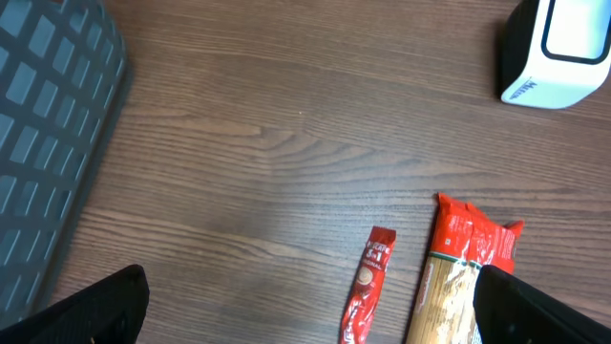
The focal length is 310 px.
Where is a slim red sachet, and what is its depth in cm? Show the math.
Pixel: (368, 285)
Edge pixels: (353, 283), (381, 290)
Span in pixels = √((381 - 353)² + (290 - 283)²) = 29 px
Actual span ≈ 2.8 cm
Depth = focal length × actual span / span in pixels = 310 × 2.8 / 29 = 29.9 cm
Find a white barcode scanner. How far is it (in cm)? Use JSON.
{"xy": [559, 53], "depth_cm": 32.1}
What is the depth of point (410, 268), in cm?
33.0
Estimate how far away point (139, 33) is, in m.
0.37
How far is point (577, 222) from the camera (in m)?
0.35
